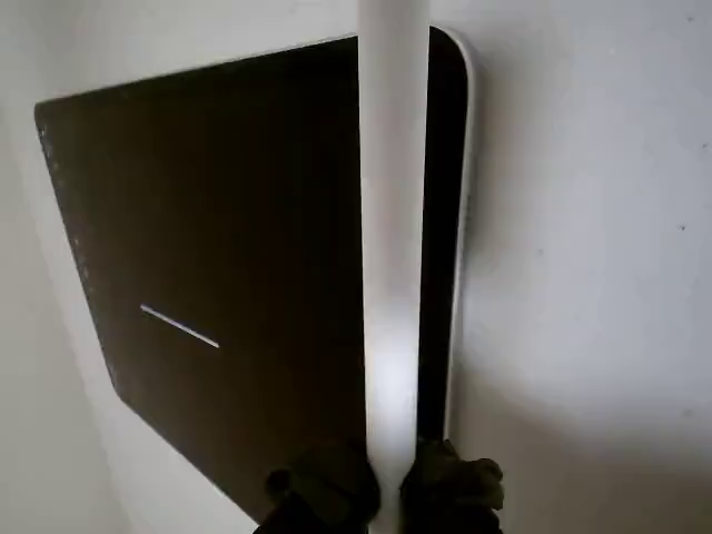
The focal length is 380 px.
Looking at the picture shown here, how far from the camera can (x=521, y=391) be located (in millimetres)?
80

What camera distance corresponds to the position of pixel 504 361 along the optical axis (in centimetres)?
8.0

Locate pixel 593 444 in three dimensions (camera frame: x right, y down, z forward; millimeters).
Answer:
(51, 29, 73)

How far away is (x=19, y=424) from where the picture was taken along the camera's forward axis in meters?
0.384

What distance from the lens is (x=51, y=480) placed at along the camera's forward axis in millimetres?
413

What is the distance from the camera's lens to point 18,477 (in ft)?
1.289

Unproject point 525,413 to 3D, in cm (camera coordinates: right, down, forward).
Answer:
(4.2, 2.5, 8.0)

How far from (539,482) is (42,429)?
1.545 feet

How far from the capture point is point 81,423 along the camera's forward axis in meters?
0.421

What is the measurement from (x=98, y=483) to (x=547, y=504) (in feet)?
1.663

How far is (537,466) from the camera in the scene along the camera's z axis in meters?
0.083

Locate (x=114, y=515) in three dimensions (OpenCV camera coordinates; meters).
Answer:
(-0.254, 0.269, 0.466)

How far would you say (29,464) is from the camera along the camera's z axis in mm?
397

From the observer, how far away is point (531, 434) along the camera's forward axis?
0.267 feet
